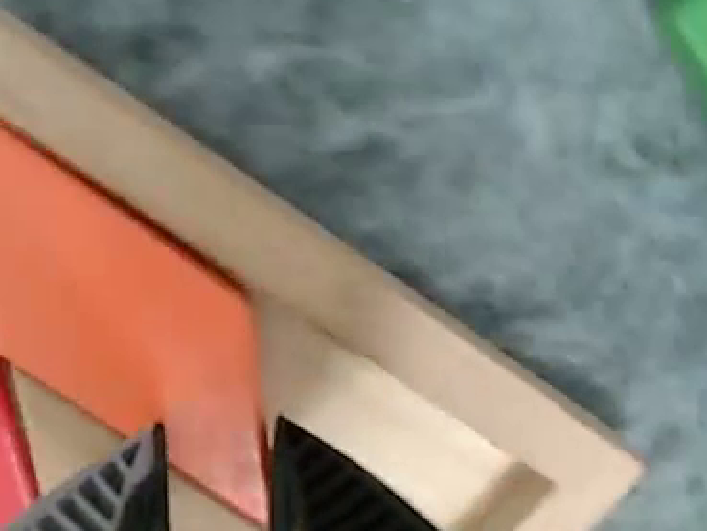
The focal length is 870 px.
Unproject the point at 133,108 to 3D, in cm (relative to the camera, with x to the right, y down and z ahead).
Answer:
(-2.6, -1.9, 10.2)

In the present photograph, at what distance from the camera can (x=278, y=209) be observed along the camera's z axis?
107 mm

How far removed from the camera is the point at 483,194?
117mm

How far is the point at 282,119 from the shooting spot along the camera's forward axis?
11.0cm

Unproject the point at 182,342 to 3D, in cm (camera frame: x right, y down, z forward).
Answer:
(-2.2, 1.0, 11.0)

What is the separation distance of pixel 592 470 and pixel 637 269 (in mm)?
28

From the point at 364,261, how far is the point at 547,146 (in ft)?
0.088

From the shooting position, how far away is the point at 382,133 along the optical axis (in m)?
0.112

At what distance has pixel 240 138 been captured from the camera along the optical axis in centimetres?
11.0

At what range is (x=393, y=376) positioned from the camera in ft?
0.399

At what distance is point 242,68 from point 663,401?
78mm

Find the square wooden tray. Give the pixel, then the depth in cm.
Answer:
(414,340), 11.5 cm

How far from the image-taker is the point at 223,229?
106 mm

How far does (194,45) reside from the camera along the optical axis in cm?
10.5

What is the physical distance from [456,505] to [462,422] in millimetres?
19
